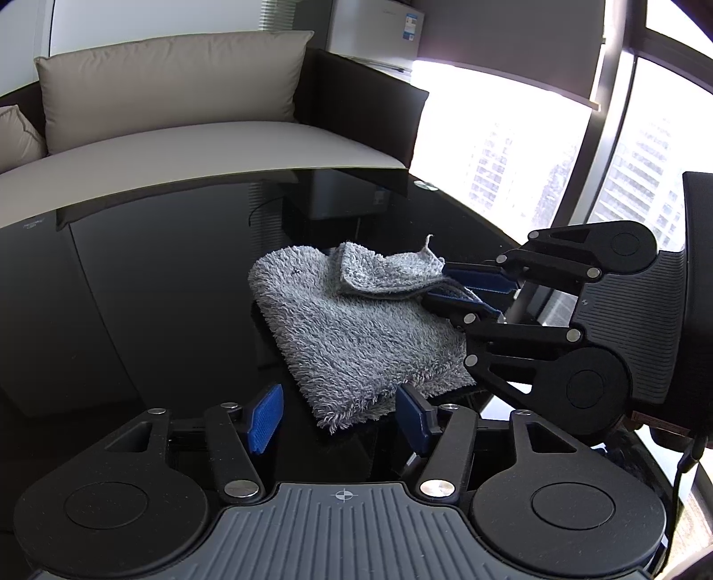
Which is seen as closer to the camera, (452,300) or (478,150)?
(452,300)

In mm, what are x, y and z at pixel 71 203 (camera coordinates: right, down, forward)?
(-426, -173, 377)

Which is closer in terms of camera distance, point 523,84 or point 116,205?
point 116,205

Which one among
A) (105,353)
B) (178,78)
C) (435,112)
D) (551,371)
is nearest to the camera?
(551,371)

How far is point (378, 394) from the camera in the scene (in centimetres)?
17.2

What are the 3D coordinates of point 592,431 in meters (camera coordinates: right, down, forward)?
(0.107, 0.050, 0.104)

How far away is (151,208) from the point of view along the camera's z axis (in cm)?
32.2

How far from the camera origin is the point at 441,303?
0.22 metres

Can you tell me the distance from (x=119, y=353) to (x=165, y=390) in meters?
0.05

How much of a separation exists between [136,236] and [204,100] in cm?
86.0

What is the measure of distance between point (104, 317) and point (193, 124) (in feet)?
3.18

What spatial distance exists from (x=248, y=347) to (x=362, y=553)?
166 mm

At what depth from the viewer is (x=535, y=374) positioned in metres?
0.14

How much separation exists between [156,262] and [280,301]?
132mm

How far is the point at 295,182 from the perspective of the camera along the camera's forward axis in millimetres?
411

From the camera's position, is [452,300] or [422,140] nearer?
[452,300]

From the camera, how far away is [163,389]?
164mm

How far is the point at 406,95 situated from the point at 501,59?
60.7 cm

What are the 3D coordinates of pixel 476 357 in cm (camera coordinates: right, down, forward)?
(7.5, 2.5, 17.2)

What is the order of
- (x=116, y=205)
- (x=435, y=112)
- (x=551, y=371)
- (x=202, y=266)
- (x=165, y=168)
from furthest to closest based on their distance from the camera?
(x=435, y=112) > (x=165, y=168) > (x=116, y=205) > (x=202, y=266) > (x=551, y=371)

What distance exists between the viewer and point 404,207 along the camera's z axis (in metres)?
0.40

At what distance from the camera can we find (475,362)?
0.17 m

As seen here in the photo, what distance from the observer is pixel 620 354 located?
4.43 inches
